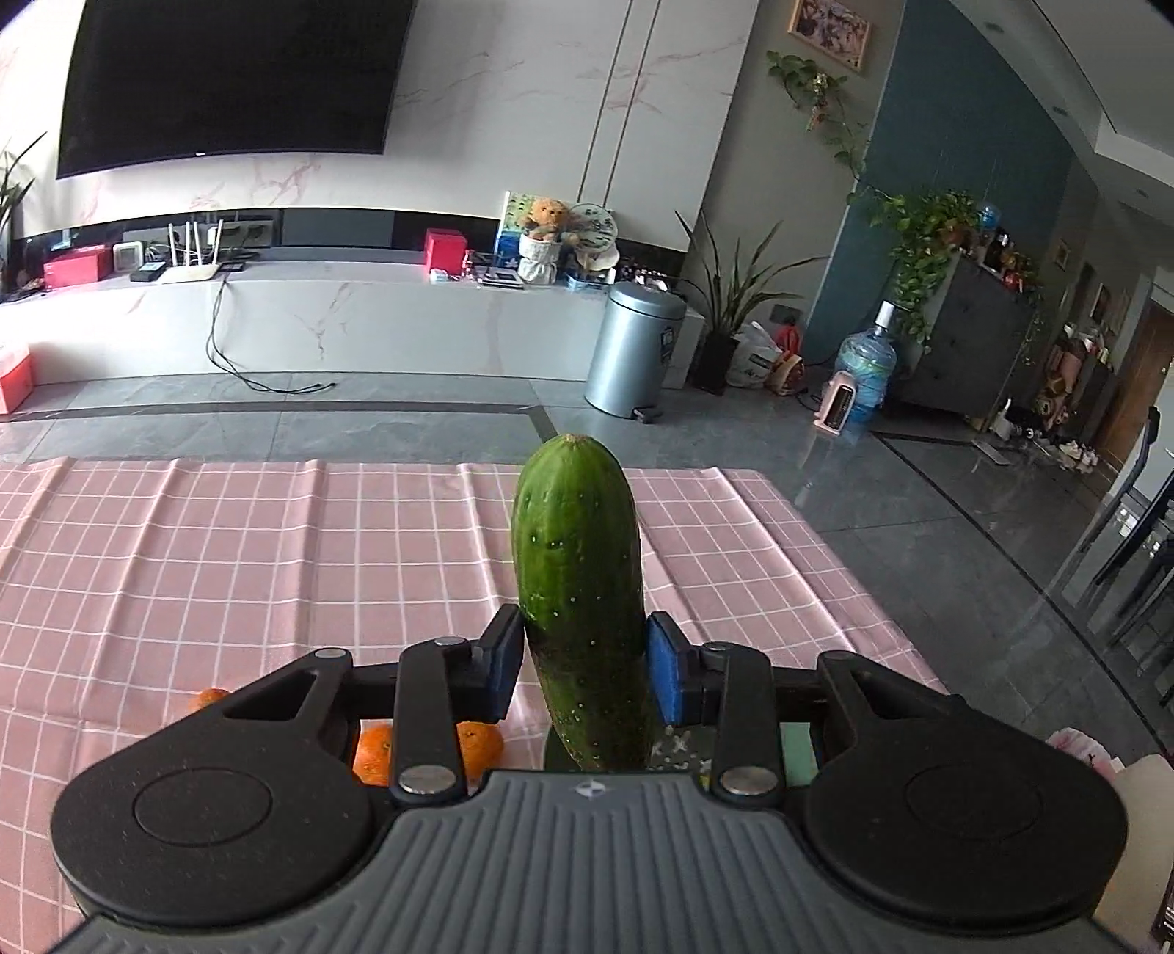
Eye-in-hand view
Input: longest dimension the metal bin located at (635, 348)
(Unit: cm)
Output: I make the metal bin located at (635, 348) about 41.8 cm.
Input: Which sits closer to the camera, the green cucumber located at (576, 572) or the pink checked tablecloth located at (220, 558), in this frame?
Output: Closer: the green cucumber
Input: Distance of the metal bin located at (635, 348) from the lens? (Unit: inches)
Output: About 63.3 in from the camera.
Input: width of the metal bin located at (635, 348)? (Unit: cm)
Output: Something like 23.8 cm.
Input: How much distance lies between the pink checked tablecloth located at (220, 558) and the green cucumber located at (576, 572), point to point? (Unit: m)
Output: ~0.433 m
